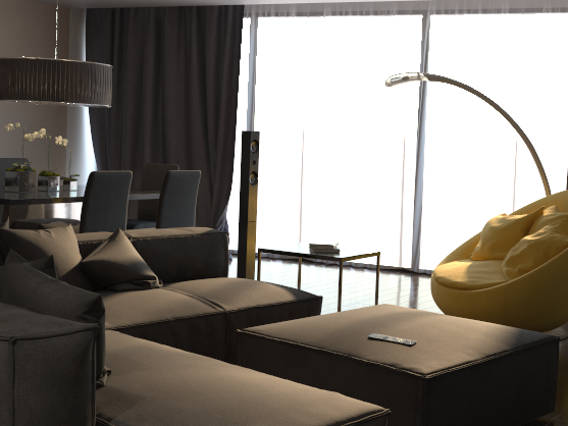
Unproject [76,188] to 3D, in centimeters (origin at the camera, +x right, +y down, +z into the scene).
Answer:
(-157, -20, 714)

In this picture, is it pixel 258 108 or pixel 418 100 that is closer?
pixel 418 100

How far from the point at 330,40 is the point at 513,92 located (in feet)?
6.39

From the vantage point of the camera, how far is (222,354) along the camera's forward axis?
4416 millimetres

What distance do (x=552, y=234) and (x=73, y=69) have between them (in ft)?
11.6

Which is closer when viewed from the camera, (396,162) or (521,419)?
(521,419)

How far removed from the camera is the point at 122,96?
9878 millimetres

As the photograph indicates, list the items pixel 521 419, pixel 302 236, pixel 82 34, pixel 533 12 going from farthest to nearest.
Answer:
pixel 82 34 → pixel 302 236 → pixel 533 12 → pixel 521 419

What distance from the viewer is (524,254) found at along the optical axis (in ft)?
17.9

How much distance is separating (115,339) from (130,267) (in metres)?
1.00

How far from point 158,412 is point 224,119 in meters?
6.65

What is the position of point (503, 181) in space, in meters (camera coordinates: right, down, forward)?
(1.99, -0.28, 7.99)

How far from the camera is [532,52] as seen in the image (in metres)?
7.78

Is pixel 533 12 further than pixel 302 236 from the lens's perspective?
No

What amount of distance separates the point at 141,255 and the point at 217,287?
1.71ft

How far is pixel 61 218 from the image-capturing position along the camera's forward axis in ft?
23.0

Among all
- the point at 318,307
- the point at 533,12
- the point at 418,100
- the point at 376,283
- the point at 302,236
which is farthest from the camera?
the point at 302,236

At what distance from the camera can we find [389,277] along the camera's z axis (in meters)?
8.17

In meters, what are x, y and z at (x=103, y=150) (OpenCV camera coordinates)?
(-1.95, -0.69, 10.13)

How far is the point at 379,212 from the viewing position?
8638mm

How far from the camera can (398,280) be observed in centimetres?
801

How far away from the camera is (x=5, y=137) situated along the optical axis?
9245 millimetres

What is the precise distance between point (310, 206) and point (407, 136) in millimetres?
1236
